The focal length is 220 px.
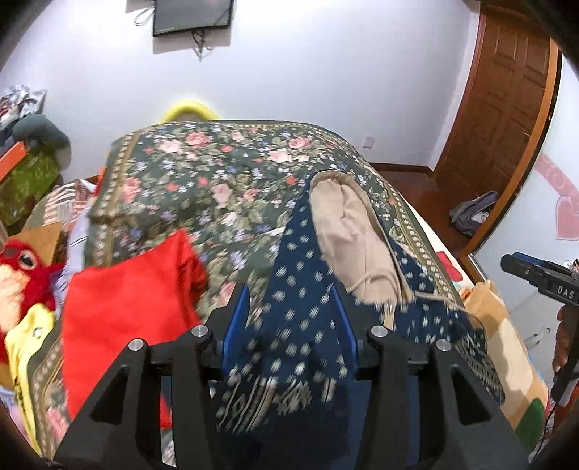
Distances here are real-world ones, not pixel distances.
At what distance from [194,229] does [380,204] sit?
1.345 ft

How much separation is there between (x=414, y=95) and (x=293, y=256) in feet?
5.803

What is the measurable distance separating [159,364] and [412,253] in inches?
17.73

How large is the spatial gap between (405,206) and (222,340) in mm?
561

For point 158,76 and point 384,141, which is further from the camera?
point 384,141

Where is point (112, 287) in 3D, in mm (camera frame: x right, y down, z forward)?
(-252, 77, 232)

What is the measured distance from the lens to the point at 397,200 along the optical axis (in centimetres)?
51.8

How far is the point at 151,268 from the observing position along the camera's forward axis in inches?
9.60

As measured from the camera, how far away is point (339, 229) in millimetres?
293

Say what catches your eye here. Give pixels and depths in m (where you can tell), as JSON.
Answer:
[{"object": "floral bedspread", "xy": [203, 173], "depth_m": 0.418}, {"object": "red plush toy", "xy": [18, 267]}, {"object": "navy patterned hoodie", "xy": [300, 310], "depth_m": 0.238}, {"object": "red garment", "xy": [130, 296], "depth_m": 0.232}, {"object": "beige-lined hood", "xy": [347, 224], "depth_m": 0.312}]

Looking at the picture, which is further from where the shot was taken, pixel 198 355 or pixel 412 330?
pixel 412 330

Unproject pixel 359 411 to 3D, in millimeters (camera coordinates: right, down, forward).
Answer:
(76, 196, 176)

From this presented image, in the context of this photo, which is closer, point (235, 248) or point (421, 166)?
point (235, 248)

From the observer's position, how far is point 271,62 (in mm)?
953

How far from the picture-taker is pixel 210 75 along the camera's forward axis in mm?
909

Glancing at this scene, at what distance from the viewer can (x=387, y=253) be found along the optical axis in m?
0.319

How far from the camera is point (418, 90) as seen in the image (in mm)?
1255

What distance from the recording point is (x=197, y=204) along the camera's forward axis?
1.302ft
